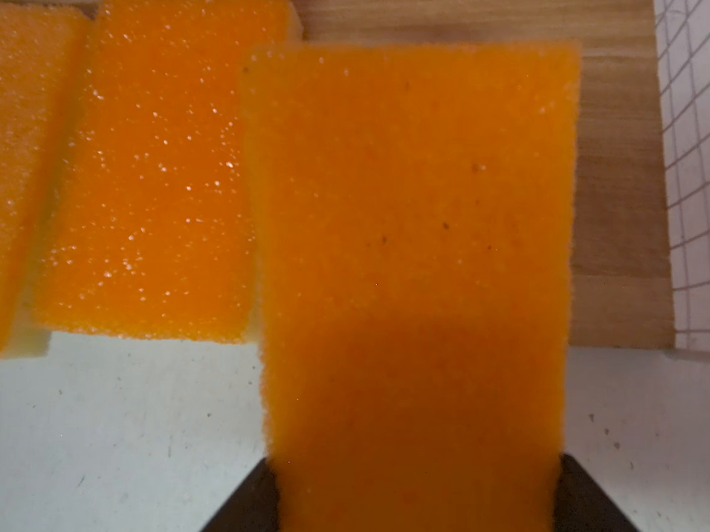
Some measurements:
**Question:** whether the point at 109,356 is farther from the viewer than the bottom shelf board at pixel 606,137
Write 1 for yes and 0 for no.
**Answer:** 1

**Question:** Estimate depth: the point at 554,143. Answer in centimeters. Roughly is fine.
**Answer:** Estimated at 7 centimeters.

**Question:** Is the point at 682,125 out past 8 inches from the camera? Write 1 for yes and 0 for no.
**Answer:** 0

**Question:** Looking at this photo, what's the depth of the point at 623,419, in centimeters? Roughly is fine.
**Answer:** The camera is 13 centimeters from the point at 623,419.

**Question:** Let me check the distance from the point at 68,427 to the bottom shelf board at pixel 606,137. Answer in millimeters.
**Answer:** roughly 222 millimeters

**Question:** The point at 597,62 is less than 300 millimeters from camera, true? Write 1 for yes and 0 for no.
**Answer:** 1

